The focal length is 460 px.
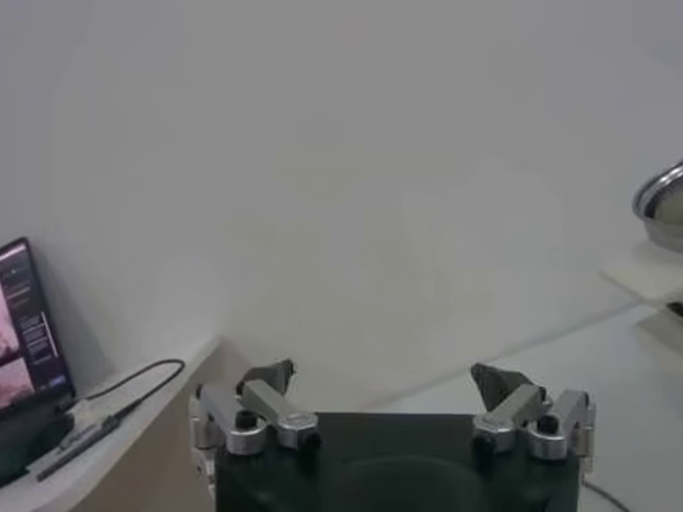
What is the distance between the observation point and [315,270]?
2.201ft

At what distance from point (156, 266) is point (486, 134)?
51.2 centimetres

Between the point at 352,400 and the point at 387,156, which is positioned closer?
the point at 387,156

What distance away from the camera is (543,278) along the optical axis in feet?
2.075

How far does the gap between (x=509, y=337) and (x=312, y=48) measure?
488mm

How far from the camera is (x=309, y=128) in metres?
0.632

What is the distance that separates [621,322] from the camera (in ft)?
1.974

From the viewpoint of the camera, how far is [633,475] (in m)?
0.388

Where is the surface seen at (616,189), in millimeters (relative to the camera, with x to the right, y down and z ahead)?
(374, -89, 597)

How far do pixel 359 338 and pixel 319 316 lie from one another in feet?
0.225

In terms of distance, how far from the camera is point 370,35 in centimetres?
59.9

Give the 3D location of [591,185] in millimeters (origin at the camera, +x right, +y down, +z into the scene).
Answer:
(340, -95, 600)

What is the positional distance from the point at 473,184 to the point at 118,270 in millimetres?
538

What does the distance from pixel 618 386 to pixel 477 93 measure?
1.303 feet

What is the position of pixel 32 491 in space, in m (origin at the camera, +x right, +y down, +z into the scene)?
(-0.260, 0.199, 0.397)

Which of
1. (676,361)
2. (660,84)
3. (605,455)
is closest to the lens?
(676,361)

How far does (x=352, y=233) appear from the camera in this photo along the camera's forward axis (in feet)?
2.144

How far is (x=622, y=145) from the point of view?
585mm

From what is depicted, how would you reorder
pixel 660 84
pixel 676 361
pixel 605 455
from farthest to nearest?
pixel 660 84
pixel 605 455
pixel 676 361

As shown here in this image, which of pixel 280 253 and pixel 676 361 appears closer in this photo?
pixel 676 361

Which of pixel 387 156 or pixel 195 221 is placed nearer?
pixel 387 156

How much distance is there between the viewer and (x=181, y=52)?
632 mm

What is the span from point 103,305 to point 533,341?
651 mm
